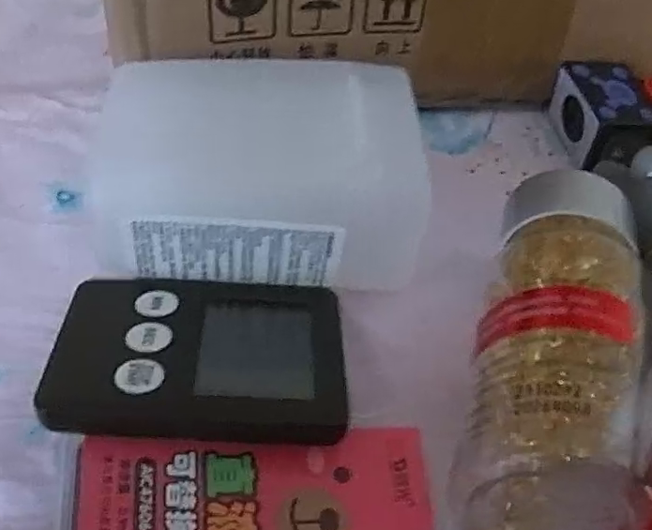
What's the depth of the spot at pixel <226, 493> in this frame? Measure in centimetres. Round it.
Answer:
14 centimetres
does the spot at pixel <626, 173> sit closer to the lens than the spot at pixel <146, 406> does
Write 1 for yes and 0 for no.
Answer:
0
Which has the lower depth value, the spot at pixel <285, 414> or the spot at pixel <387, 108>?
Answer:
the spot at pixel <285, 414>
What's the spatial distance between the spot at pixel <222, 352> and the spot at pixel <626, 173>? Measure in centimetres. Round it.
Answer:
13 centimetres
